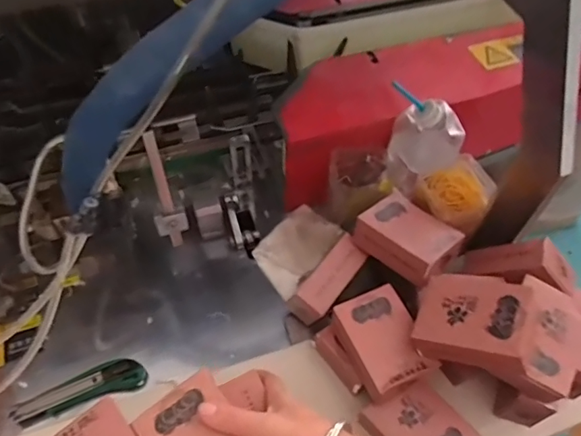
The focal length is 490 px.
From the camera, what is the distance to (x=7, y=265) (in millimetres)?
627

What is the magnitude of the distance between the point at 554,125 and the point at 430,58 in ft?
1.636

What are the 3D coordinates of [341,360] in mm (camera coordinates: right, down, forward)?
(58, 161, 556)

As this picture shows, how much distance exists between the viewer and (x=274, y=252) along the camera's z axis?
2.281 ft

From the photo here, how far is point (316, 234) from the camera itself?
26.89 inches

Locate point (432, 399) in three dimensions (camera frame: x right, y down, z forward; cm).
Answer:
(15.4, 19.6, 53.3)

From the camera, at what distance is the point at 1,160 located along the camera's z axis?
2.309 feet

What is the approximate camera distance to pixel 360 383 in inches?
21.21

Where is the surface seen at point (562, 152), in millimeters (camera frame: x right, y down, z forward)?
(266, -64, 479)

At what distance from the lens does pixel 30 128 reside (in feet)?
2.383

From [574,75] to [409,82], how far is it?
21.74 inches

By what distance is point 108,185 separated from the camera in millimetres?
510

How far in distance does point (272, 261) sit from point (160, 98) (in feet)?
1.094

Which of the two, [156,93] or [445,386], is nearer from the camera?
[156,93]

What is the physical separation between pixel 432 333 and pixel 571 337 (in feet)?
0.478

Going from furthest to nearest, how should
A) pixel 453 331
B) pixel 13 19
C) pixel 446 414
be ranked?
pixel 13 19, pixel 446 414, pixel 453 331

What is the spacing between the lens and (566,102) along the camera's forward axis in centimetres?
46.3

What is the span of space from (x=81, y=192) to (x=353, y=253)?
314mm

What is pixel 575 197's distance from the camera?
1507 mm

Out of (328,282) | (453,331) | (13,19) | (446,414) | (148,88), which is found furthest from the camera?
(13,19)

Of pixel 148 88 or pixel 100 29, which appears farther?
pixel 100 29

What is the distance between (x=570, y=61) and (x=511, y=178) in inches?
5.70

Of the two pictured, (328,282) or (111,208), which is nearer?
(111,208)
